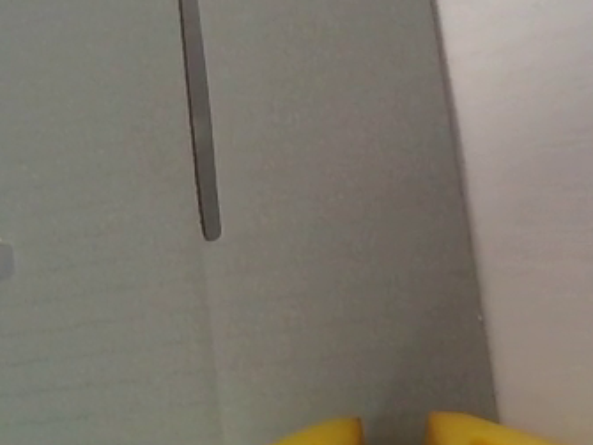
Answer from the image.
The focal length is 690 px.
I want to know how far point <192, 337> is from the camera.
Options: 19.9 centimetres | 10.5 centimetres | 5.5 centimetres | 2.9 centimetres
10.5 centimetres
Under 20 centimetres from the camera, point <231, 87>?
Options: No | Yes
Yes
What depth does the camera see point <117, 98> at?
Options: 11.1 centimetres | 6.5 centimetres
11.1 centimetres
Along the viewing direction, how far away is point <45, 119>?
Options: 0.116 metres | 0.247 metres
0.116 metres
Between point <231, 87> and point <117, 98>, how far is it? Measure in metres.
0.019 metres
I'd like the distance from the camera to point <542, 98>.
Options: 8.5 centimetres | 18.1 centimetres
8.5 centimetres
